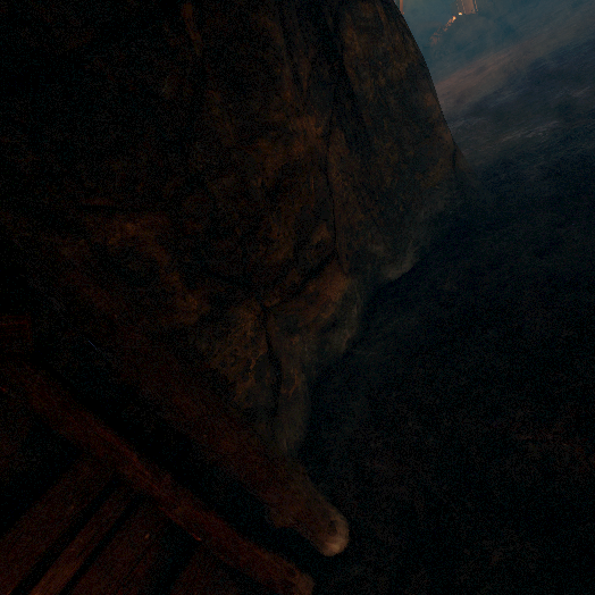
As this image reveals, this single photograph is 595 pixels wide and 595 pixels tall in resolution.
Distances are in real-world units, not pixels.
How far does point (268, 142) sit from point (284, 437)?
2823 mm

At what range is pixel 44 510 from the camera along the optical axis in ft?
6.02

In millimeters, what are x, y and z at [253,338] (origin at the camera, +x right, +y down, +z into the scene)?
(-425, 404, 3583)

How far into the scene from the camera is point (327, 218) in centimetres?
397

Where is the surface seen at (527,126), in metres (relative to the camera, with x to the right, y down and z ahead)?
(4.60, -3.42, 7.08)

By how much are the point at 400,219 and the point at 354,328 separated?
69.8 inches

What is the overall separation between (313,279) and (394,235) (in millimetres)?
1865

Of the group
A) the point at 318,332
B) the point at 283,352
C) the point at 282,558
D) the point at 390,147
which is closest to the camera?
the point at 282,558

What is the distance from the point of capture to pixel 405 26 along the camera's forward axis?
4.94 meters

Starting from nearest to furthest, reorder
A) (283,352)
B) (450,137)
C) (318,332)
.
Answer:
1. (283,352)
2. (318,332)
3. (450,137)

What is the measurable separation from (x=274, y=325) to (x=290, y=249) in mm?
873

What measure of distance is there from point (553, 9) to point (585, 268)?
16.7m

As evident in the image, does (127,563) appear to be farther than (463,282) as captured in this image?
No

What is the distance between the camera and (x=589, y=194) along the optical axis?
15.0 ft

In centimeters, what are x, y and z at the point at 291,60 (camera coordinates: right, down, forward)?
(-6, -235, 356)

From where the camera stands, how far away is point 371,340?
465 cm

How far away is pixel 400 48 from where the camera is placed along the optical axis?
190 inches

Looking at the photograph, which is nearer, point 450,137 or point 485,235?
point 485,235

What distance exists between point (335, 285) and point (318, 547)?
2.58m

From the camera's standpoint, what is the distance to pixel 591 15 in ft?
34.0

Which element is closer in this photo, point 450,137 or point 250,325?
point 250,325

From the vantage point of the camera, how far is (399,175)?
5.13 m

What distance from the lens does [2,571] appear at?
5.67ft
